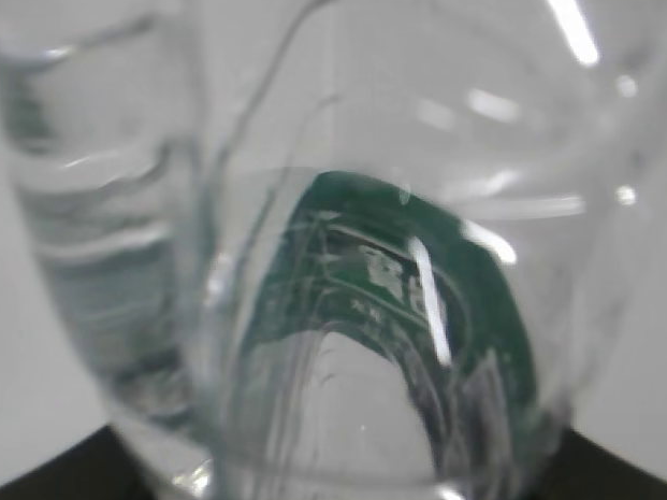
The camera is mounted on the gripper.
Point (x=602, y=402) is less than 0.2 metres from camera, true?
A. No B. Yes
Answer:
A
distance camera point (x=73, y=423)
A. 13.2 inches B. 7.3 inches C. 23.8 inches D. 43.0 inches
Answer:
A
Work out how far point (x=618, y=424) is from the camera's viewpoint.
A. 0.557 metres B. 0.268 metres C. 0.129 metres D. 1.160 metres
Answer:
B
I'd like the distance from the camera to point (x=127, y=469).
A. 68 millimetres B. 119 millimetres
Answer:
A
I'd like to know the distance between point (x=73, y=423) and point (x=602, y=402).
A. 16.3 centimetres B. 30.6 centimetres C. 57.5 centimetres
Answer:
B
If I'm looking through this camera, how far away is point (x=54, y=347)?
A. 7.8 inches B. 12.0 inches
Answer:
B
